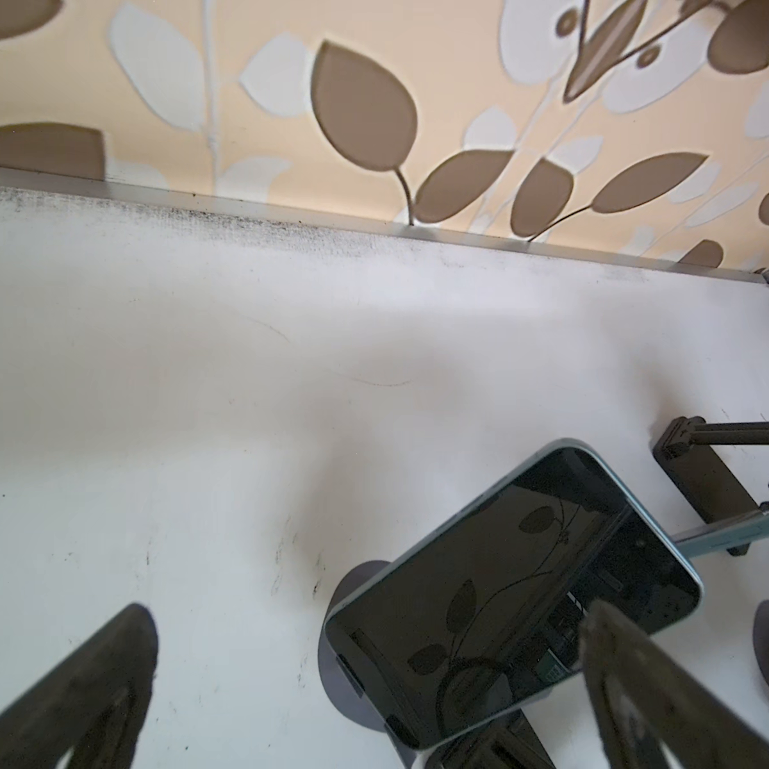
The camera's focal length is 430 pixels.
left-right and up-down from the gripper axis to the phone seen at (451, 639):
Right by 1 inch, then down by 3 inches.
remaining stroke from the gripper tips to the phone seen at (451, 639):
2 inches.
